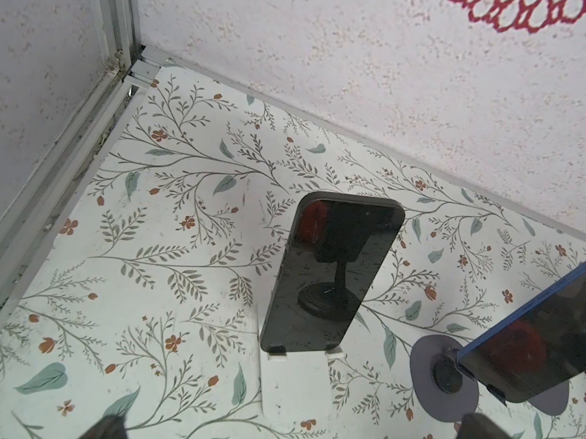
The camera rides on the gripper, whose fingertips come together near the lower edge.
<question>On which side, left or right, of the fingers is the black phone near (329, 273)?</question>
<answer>right</answer>
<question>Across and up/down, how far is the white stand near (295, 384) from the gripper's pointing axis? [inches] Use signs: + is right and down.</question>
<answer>[-0.3, 6.4]</answer>
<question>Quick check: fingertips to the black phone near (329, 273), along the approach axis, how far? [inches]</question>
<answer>5.4</answer>
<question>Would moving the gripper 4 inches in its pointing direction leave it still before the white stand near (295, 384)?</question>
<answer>Yes.</answer>
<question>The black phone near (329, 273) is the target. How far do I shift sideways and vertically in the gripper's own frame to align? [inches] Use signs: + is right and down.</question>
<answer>[0.7, 1.6]</answer>
